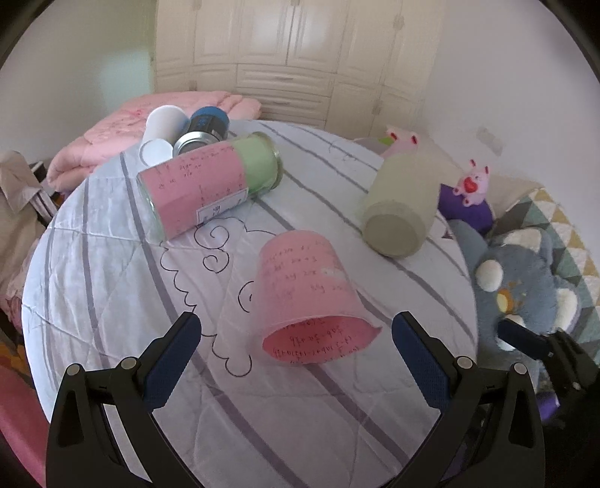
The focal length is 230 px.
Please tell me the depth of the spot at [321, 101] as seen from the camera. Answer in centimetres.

Its depth is about 161.8 cm.

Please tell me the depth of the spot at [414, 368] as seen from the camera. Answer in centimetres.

Its depth is about 8.0 cm.

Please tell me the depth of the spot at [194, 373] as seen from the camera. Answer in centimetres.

Its depth is about 12.1 cm.

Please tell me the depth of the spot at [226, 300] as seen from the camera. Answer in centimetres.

Its depth is about 16.0 cm.

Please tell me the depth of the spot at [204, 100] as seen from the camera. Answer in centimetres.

Its depth is about 104.7 cm.

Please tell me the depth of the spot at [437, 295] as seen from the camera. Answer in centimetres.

Its depth is about 18.5 cm.

